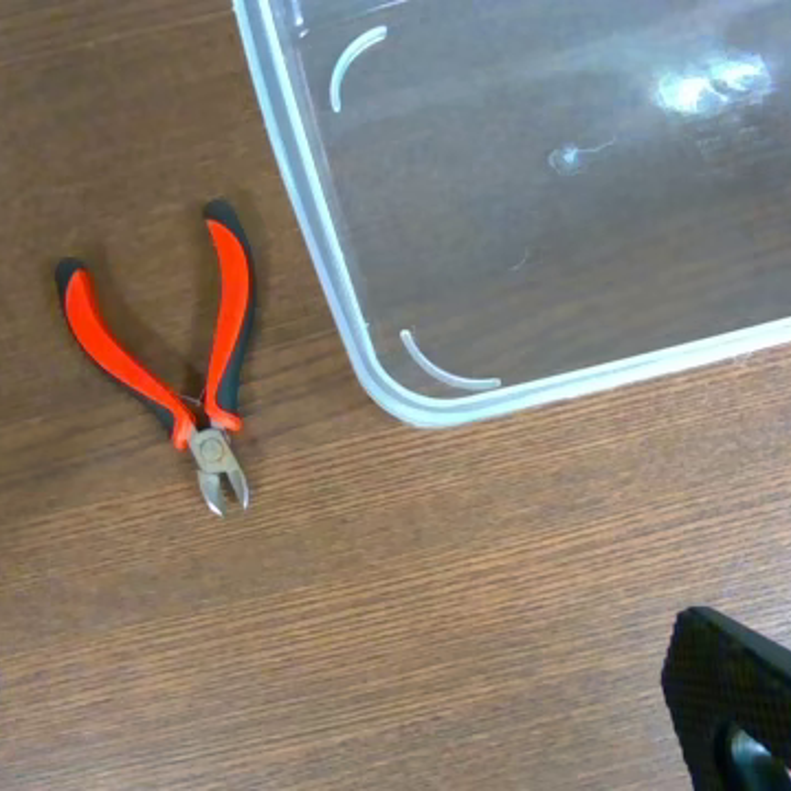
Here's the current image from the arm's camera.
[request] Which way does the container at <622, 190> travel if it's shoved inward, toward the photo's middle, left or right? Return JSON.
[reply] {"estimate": "left"}
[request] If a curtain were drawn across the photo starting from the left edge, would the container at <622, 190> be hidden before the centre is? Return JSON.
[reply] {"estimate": "no"}
